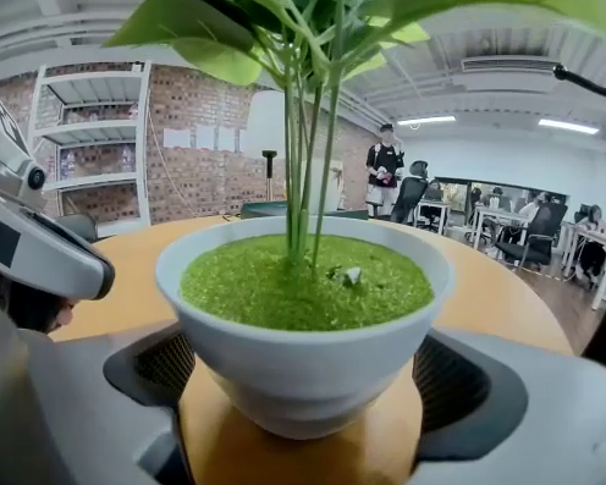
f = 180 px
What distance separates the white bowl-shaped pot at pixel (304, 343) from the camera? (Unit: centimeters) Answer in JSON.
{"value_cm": 5.0}
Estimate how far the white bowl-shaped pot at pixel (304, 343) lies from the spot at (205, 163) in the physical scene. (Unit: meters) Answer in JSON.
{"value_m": 2.460}
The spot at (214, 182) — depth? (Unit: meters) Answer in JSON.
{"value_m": 2.113}
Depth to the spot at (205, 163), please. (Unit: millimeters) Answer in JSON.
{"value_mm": 1980}
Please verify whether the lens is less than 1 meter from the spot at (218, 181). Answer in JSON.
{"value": false}
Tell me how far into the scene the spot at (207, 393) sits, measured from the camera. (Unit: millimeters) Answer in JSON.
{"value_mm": 95}
